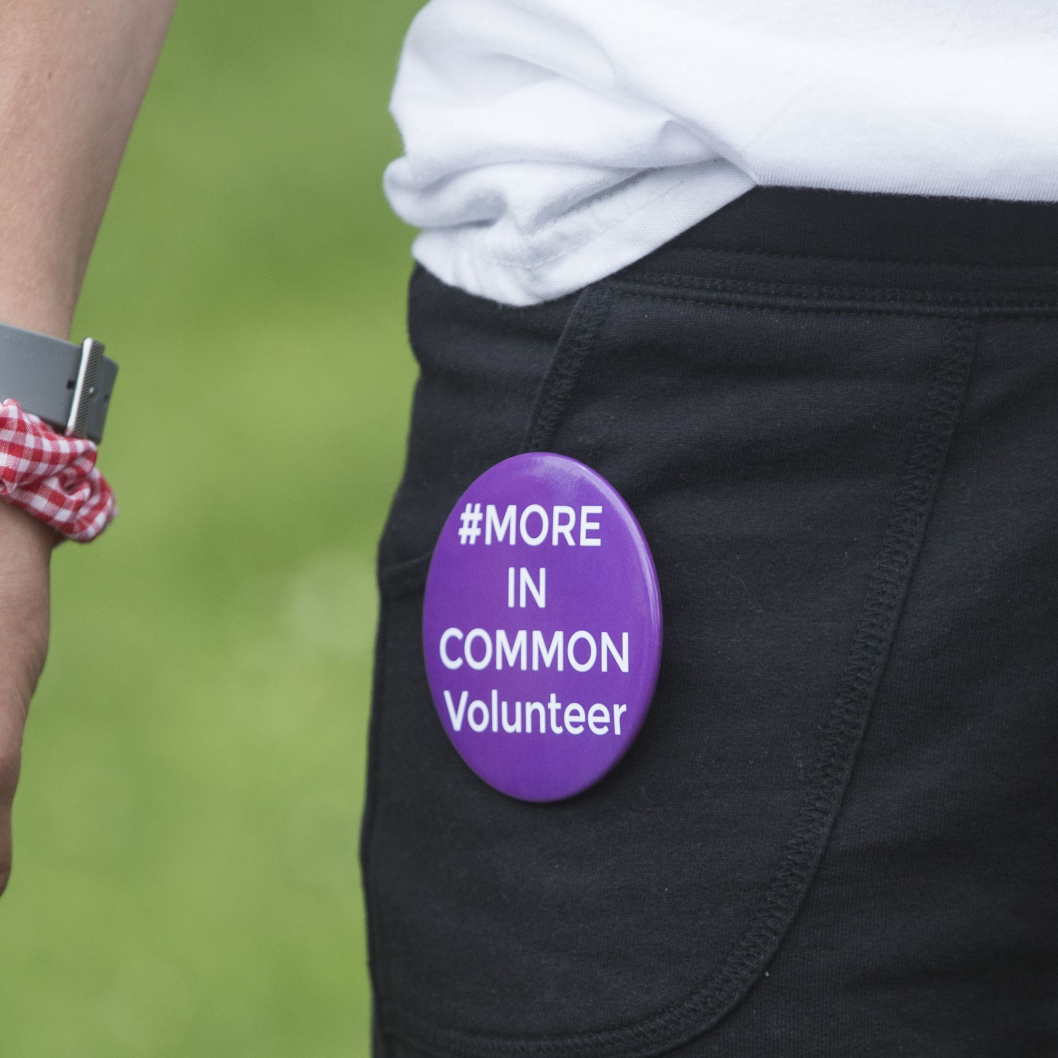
[request] Where along the depth axis is the purple badge at pixel column 543, row 626, counting from the camera? Round it. Use a full sentence.
[reply] The camera is separated from the purple badge at pixel column 543, row 626 by 45 cm.
[request] What is the depth value of the spot at pixel column 1021, row 267? Round it. Use a full sentence.
[reply] From the lens, the spot at pixel column 1021, row 267 is about 43 cm away.
[request] Tell me the distance from the viewpoint to the spot at pixel column 542, row 207. Round it. Use a full sentence.
[reply] From where the picture was taken, the spot at pixel column 542, row 207 is about 45 cm away.
[request] Estimate depth: the metal watch buckle. Round it. Tell me briefly.
[reply] The metal watch buckle sits 47 cm from the camera.
